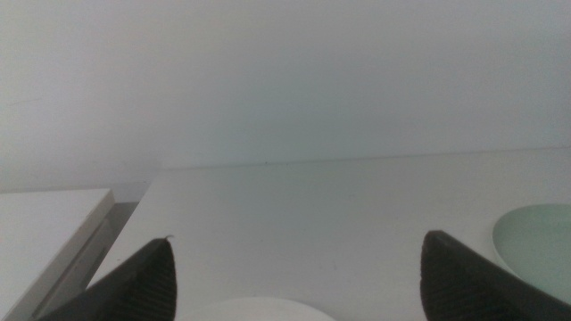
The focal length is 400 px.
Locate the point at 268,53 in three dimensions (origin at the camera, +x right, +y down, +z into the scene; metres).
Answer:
(-0.024, -0.155, 0.582)

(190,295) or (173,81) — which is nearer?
(190,295)

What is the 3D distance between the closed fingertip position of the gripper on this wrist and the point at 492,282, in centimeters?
5.2

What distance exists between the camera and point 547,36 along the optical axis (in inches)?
22.69

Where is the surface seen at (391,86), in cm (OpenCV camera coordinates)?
(15.9, -11.1, 60.6)

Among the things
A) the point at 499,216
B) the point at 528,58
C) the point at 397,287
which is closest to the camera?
the point at 397,287

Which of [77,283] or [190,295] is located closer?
[190,295]

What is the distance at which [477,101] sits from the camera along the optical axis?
617mm

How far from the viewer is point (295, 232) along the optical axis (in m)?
0.478

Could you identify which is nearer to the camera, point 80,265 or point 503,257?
point 503,257

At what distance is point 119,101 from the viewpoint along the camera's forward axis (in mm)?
613

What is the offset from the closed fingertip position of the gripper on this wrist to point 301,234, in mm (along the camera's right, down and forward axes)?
(15, 55, 354)

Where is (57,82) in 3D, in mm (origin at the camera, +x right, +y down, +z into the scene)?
(-336, -116, 600)

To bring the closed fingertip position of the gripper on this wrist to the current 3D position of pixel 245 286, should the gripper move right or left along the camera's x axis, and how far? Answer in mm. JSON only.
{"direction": "left", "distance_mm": 42}

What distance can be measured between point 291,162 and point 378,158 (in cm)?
14.2

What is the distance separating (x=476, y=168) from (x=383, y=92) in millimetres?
179

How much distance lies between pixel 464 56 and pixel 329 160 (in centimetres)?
25.0

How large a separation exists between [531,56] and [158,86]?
1.797ft

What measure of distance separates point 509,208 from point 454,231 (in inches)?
3.70

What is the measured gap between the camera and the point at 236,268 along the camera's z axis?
1.390 ft

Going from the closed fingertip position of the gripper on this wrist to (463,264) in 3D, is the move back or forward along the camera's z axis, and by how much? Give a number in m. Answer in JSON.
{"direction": "back", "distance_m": 0.025}

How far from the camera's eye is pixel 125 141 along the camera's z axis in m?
0.642

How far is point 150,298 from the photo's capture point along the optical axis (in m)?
0.100

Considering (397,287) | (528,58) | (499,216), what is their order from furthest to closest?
1. (528,58)
2. (499,216)
3. (397,287)

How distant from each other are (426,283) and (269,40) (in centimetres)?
50.8

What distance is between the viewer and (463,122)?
632 mm

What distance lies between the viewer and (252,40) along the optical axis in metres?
0.575
